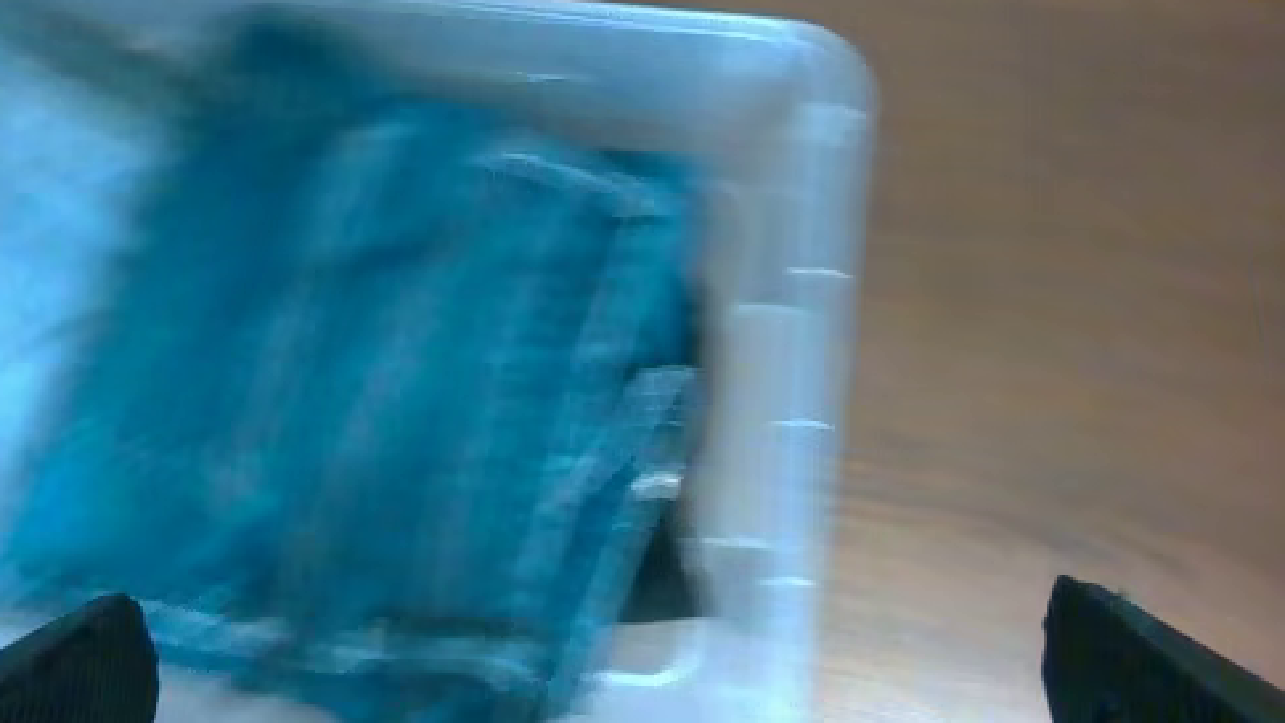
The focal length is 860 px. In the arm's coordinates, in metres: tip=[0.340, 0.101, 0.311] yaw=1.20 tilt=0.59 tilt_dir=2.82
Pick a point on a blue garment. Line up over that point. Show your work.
Blue garment: at (361, 464)
Spot straight below the gripper: (581, 520)
Error right in the image ~ -0.078 m
Error up in the image ~ 0.019 m
Image right, in the arm's axes = (cos(yaw), sin(yaw)) = (cos(1.20), sin(1.20)) = (0.362, 0.932)
Image up, in the arm's axes = (-sin(yaw), cos(yaw)) = (-0.932, 0.362)
Move = error right * image right + error up * image up = -0.078 * (0.362, 0.932) + 0.019 * (-0.932, 0.362) = (-0.046, -0.066) m
Goal = tip + move = (0.340, 0.101) + (-0.046, -0.066) = (0.294, 0.035) m
Length of the move = sqrt((-0.046)**2 + (-0.066)**2) = 0.080 m
Lined up before moving (within 0.02 m)? 0.080 >= 0.02, so no
